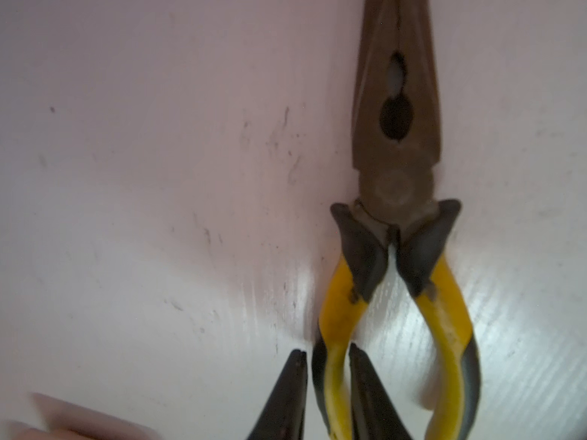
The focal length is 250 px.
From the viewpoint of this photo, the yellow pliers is 6.2 centimeters away.
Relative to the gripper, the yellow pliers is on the right.
